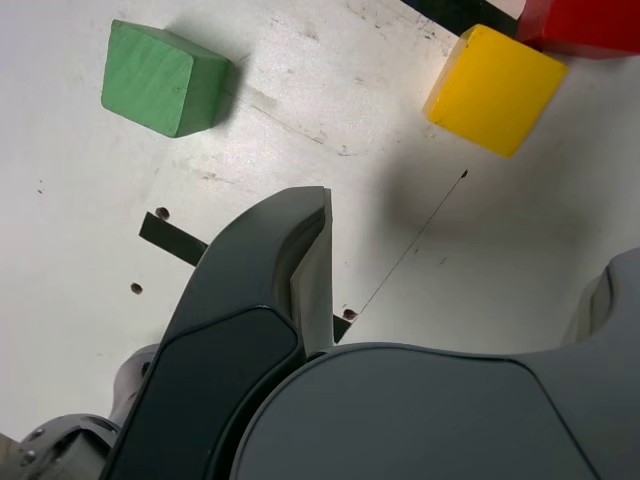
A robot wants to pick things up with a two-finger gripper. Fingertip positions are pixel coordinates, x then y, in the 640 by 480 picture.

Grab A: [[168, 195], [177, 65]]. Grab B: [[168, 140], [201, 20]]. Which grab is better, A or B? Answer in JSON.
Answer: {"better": "B", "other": "finger_hits_object"}

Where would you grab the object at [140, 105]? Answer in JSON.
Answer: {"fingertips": [[106, 26], [246, 133]]}

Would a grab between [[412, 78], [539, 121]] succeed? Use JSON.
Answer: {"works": true}

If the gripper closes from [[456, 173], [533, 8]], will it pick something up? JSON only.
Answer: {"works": false, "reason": "blocked"}

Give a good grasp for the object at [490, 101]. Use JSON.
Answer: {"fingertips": [[419, 63], [540, 120]]}

